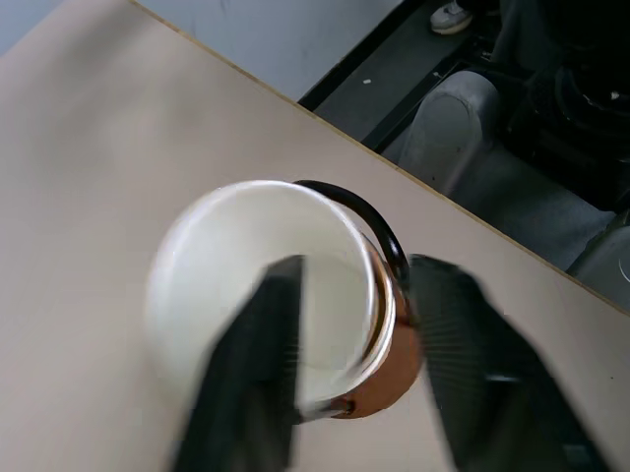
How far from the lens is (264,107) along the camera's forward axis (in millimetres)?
326

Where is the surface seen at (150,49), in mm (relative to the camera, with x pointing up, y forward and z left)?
(191, 389, 167)

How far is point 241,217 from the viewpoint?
0.476ft

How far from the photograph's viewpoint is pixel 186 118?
0.345 metres

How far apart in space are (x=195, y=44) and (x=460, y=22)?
1.027m

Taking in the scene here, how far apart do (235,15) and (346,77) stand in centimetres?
44.5

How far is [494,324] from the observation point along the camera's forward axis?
0.072 m

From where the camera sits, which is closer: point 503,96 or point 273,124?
point 273,124

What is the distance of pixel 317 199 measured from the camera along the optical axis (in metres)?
0.151

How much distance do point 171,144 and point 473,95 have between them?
0.995 feet

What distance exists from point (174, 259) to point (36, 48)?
458mm

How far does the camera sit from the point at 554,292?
22.2 cm

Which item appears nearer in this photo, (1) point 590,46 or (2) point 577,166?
(1) point 590,46

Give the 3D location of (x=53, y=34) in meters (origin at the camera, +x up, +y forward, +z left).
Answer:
(0.235, 0.443, 0.302)

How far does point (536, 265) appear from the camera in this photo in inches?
9.01

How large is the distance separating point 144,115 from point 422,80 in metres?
0.949

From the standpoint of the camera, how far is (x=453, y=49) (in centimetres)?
111.9

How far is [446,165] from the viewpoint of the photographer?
1.431ft

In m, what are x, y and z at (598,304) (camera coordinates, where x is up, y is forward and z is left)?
(-0.037, 0.214, -0.159)

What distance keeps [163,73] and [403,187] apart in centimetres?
26.3

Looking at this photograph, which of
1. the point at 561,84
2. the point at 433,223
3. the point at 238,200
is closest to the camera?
the point at 238,200

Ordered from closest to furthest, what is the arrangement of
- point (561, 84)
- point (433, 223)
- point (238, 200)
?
point (238, 200) → point (433, 223) → point (561, 84)

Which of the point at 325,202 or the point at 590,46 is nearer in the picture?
the point at 325,202
